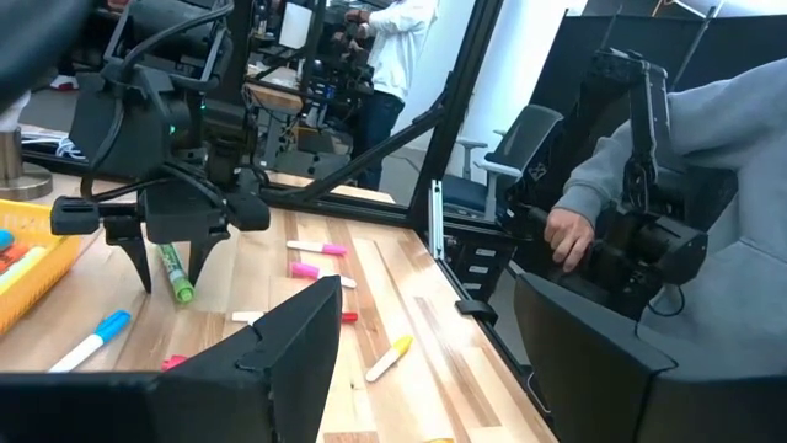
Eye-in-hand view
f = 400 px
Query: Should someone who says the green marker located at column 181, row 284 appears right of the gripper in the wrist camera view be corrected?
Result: yes
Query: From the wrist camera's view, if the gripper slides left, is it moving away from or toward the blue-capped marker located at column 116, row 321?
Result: toward
